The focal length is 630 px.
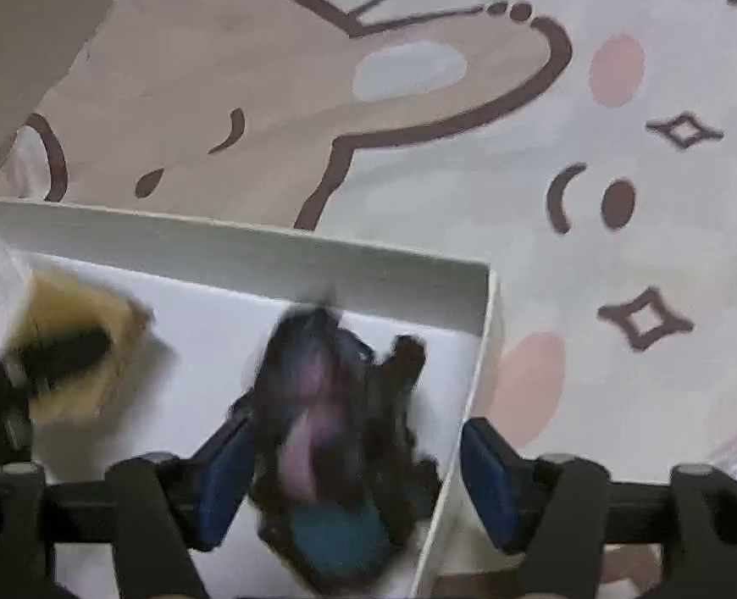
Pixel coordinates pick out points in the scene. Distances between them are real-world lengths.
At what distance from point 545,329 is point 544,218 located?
0.052 meters

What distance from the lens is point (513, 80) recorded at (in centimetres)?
30.7

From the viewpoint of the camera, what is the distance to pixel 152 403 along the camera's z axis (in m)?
0.271

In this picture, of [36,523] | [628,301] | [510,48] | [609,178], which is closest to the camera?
[36,523]

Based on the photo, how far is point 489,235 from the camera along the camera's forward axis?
0.268m

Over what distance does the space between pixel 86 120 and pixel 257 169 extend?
147 mm

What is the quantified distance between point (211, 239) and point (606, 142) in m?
0.183

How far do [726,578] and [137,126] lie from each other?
401 mm

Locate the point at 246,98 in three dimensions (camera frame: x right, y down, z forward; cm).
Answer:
(-7.4, -12.3, 36.9)

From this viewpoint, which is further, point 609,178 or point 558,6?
point 558,6

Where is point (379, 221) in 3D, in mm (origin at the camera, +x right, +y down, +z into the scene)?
(5, -36, 291)

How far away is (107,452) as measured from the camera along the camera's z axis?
0.869 feet

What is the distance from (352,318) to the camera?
265 mm

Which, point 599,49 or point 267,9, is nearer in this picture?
point 599,49

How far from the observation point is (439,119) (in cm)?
31.1

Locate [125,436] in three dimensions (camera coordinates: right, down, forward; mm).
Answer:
(-109, 63, 266)

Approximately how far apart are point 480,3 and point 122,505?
34.3cm

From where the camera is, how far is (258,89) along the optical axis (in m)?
0.368

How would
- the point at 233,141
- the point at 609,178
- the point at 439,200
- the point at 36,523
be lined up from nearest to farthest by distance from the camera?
the point at 36,523 < the point at 609,178 < the point at 439,200 < the point at 233,141

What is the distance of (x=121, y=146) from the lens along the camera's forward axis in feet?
1.234

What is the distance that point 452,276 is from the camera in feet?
0.725

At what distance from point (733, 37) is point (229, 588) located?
35.1 cm
